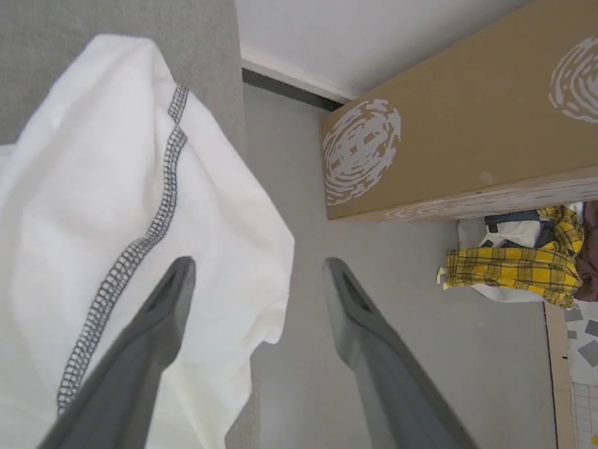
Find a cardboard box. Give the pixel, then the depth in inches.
(469, 117), 21 inches
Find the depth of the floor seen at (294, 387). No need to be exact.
approximately 25 inches
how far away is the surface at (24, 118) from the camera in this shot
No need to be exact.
approximately 6 inches
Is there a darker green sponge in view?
no
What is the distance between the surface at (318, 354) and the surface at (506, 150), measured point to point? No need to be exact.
approximately 19 inches
